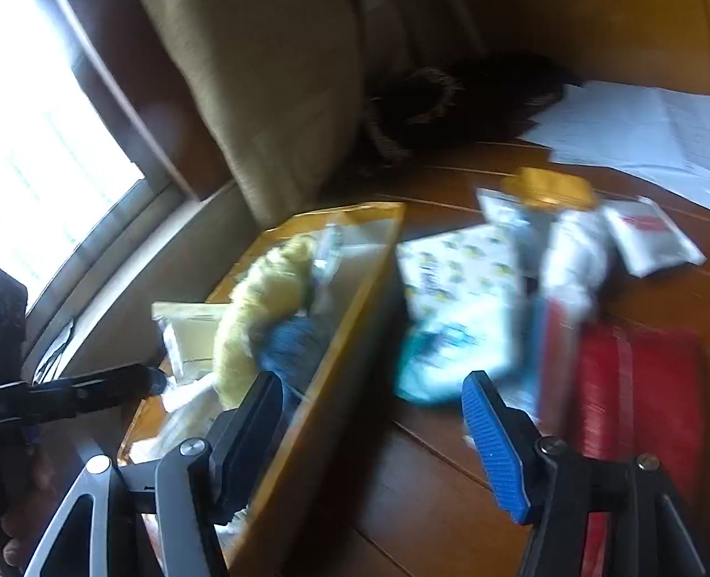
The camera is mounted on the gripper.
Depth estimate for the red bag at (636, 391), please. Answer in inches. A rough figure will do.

about 5 inches

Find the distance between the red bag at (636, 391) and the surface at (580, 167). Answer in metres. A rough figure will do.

about 0.24 metres

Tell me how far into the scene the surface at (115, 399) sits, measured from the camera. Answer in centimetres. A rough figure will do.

about 13 centimetres

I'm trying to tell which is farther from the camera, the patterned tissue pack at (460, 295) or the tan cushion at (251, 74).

the tan cushion

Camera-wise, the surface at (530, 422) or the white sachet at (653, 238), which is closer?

the surface at (530, 422)

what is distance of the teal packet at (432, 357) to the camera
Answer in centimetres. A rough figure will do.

about 19 centimetres

